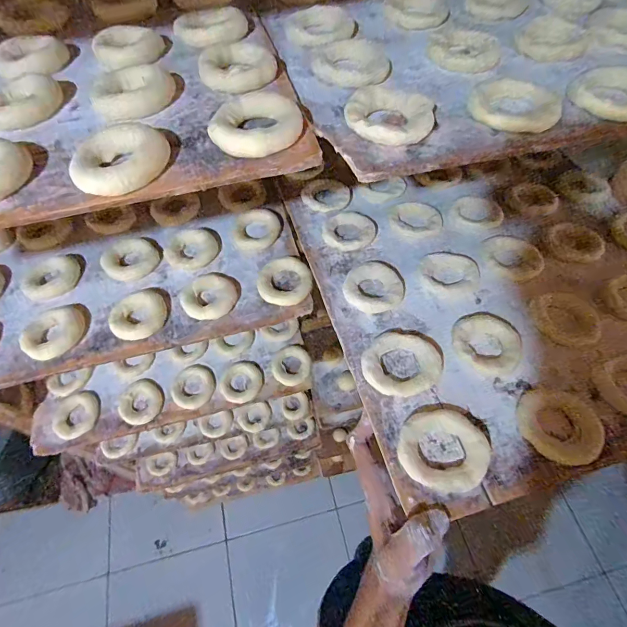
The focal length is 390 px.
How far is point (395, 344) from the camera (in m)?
0.34
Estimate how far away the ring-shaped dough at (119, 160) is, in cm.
25.4
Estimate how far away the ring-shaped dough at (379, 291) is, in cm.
40.0
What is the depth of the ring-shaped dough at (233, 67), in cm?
31.7
